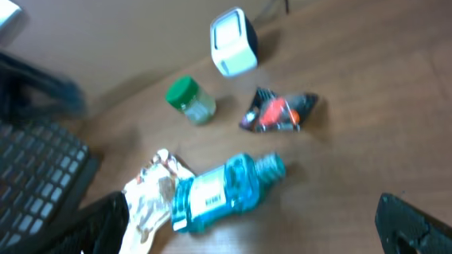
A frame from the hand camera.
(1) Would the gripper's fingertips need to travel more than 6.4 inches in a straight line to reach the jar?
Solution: Yep
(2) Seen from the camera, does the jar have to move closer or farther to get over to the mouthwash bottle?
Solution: closer
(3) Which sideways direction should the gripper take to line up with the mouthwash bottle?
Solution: left
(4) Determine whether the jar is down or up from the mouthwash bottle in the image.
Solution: up
